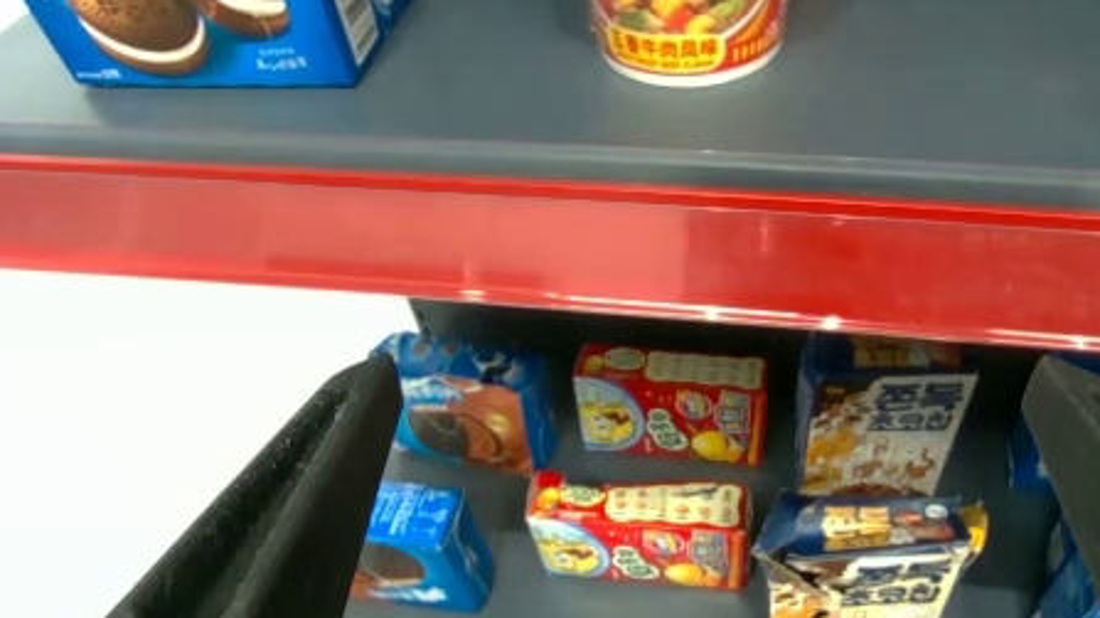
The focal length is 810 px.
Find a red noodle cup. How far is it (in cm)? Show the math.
Position in the image: (690, 28)
Edges: (596, 30), (781, 30)
Apparent size = 781 - 596 = 185 px
True size ~ 5.9 cm
Distance from the camera = focal length * true size / apparent size = 810 * 5.9 / 185 = 25.8 cm
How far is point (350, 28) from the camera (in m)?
0.26
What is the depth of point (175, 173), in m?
0.25
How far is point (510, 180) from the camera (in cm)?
23.7
